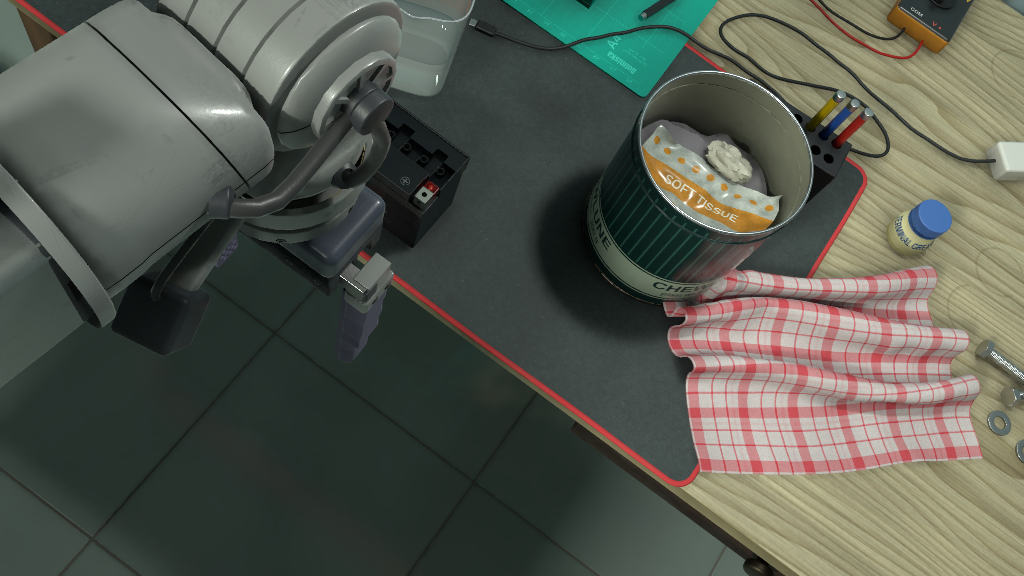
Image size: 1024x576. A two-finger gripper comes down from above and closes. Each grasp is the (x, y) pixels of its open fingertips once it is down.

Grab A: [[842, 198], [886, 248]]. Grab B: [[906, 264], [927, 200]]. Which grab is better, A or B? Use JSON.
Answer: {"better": "B", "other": "misses"}

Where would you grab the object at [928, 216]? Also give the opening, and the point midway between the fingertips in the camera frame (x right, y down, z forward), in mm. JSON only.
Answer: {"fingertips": [[893, 205], [934, 256]], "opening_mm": 63, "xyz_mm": [393, -56, 925]}

